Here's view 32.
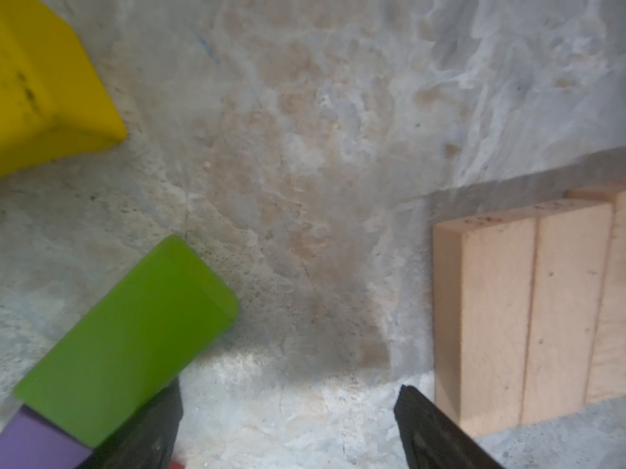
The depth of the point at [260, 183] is 0.081 m.
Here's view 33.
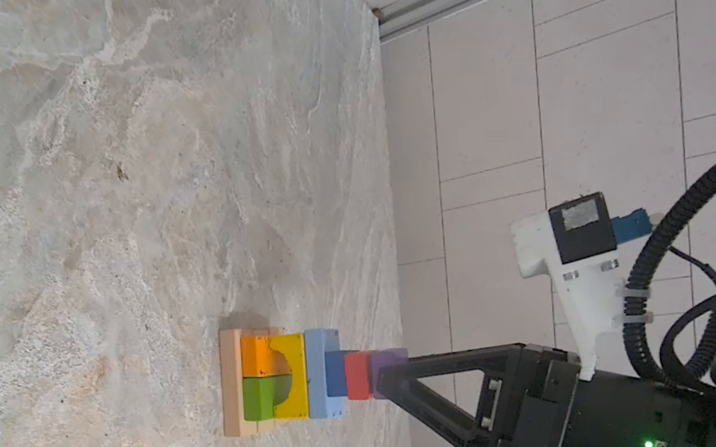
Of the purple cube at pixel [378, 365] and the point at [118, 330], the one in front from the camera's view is the point at [118, 330].
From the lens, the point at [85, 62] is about 0.322 m away.
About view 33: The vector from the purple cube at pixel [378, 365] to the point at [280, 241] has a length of 0.169 m.
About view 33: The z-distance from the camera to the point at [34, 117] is 0.278 m.
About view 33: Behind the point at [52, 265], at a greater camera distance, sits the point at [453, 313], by 0.575 m.
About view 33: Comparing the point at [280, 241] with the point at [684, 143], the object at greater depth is the point at [684, 143].
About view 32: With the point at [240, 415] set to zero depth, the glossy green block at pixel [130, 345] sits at -0.028 m.
